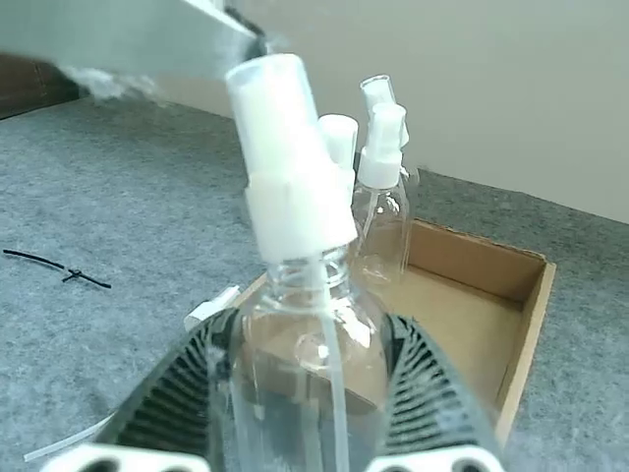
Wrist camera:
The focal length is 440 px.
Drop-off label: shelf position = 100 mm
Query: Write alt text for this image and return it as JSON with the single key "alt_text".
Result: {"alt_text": "Ribbed gripper fingers around a clear spray bottle with a white top, with more bottles and an open cardboard box behind it on a grey surface."}
Query: ok so point column 333, row 60 and point column 436, row 420, which one is further away from the camera in this shot
Result: point column 333, row 60
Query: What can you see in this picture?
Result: A clear spray bottle sits between two dark ribbed gripper fingers, with similar bottles and an open cardboard box behind it on a grey surface.
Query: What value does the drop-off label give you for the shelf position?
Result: The label gives a shelf position of 100 mm.
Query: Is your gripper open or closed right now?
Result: My gripper is partly open, with its two ribbed fingers on either side of a clear bottle.
